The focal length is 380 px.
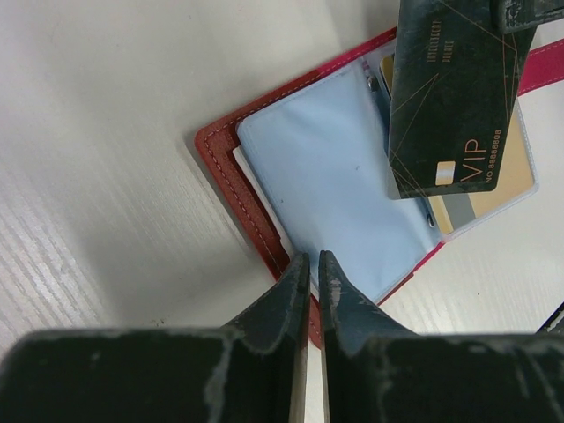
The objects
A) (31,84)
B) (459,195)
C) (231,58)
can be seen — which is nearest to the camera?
(31,84)

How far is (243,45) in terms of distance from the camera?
14.3 centimetres

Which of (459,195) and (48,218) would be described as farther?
(459,195)

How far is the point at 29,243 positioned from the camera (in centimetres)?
12.1

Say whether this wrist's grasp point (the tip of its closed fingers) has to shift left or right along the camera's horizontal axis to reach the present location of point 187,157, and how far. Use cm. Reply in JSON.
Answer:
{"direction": "left", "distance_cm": 4.6}

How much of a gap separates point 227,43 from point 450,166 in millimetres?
102

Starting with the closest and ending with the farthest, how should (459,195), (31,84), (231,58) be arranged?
1. (31,84)
2. (231,58)
3. (459,195)

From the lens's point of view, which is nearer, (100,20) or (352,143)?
(100,20)

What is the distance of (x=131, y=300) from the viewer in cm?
13.3

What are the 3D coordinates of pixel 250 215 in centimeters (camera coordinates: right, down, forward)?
(-1.1, 0.1, 14.2)

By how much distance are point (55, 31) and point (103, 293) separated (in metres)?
0.082

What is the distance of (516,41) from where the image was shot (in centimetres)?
13.3

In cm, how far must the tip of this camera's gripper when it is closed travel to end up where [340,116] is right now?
5.8

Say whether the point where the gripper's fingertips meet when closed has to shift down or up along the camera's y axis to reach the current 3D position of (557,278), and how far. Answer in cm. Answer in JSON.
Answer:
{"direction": "down", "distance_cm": 2.5}

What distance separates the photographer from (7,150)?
118mm

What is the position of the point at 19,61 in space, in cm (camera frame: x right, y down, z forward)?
(-7.6, -4.4, 11.8)

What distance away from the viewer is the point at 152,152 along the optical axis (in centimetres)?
13.3

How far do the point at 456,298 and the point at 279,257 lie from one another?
4.29 inches

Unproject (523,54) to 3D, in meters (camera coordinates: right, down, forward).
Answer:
(0.091, -0.060, 0.135)

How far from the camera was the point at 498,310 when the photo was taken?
0.209 meters

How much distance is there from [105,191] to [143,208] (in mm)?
12

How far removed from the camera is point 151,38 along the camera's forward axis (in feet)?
0.430

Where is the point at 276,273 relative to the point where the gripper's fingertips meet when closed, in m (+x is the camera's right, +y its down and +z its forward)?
(-0.015, 0.005, 0.000)

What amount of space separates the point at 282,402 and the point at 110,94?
0.111 meters

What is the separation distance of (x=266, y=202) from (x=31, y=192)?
0.072m

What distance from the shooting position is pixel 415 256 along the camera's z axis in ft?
0.556

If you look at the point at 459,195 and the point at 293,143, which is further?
the point at 459,195
